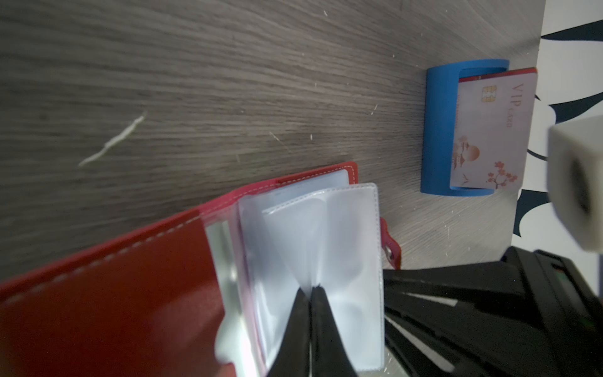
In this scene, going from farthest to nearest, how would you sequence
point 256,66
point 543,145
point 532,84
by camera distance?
point 543,145 → point 532,84 → point 256,66

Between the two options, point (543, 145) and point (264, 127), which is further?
point (543, 145)

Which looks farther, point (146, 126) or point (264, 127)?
point (264, 127)

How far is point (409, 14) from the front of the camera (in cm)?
15.8

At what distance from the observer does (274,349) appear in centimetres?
10.2

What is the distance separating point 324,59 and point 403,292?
0.403 feet

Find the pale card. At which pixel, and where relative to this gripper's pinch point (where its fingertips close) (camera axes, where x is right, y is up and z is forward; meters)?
(492, 131), offset (0.156, 0.091, 0.078)

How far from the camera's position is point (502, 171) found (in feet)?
0.573

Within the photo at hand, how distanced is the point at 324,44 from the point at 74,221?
0.127m

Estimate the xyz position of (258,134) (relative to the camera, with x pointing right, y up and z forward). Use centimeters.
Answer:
(-2.1, 2.2, 9.8)

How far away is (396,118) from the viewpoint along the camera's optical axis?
16.4cm

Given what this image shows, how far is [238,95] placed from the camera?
0.299ft

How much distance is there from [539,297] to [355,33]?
0.150 m

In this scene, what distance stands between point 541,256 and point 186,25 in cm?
18.8

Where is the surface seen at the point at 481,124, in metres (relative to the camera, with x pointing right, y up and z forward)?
(0.149, 0.046, 0.176)

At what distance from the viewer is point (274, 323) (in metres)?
0.100

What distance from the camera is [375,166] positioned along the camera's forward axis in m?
0.155

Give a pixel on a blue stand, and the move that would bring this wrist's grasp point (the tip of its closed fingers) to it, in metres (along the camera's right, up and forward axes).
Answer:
(437,131), offset (0.117, 0.093, 0.089)

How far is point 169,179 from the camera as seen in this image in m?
0.080
